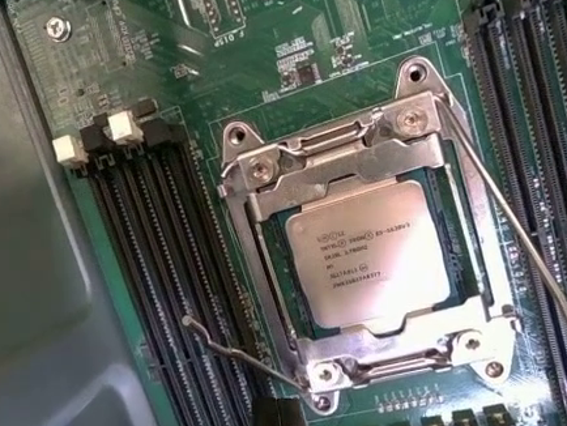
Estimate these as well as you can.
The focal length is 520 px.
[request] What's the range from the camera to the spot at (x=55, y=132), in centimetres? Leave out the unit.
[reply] 18
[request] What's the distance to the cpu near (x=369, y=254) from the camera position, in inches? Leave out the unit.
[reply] 6
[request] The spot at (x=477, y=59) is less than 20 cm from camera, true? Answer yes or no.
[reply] yes
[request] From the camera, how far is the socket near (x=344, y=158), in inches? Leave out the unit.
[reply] 6
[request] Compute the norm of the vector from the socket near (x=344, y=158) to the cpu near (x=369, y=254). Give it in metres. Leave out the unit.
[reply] 0.03
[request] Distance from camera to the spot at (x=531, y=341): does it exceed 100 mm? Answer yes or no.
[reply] yes
